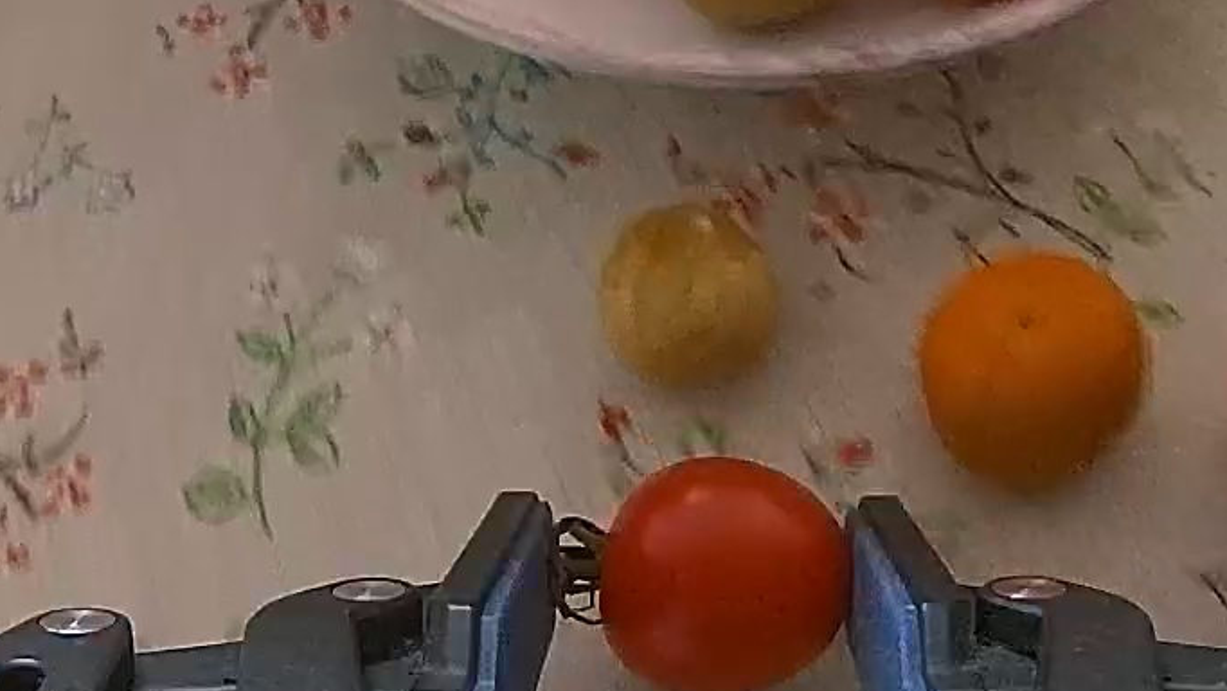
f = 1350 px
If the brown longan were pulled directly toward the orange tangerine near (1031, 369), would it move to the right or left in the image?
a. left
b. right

b.

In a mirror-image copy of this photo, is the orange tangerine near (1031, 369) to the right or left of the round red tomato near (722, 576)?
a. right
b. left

b.

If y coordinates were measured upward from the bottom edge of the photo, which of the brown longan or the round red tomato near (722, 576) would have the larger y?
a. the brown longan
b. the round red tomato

a.

